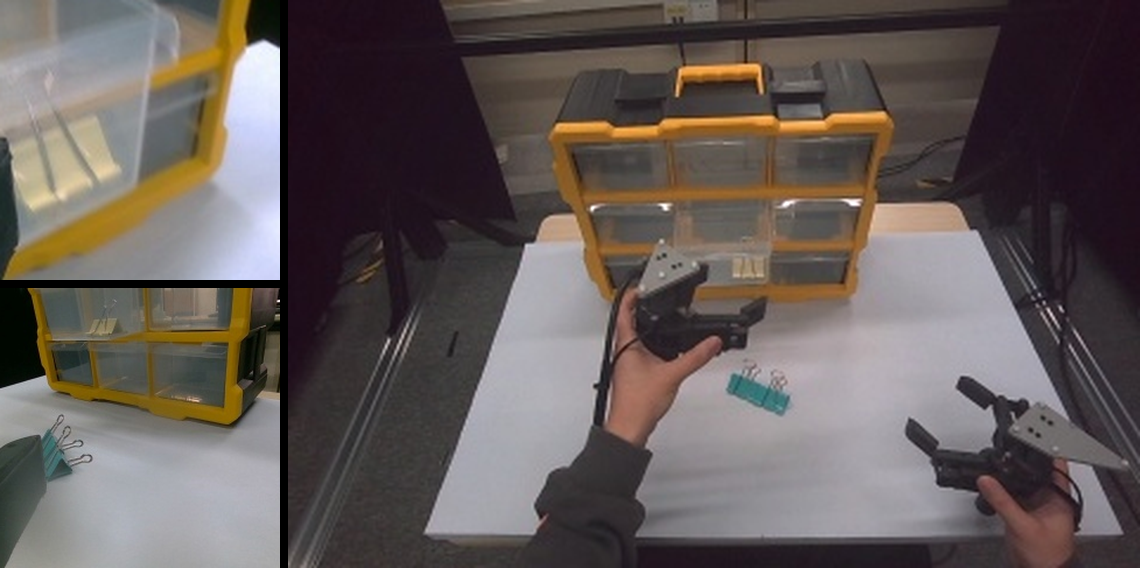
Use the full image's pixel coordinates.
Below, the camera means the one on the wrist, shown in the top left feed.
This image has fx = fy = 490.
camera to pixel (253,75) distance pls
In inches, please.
21 inches
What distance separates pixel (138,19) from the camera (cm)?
16 centimeters
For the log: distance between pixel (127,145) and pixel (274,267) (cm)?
18 centimeters
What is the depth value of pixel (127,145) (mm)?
193 millimeters
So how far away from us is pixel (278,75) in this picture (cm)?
54 centimeters
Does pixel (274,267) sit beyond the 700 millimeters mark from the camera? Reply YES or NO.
NO
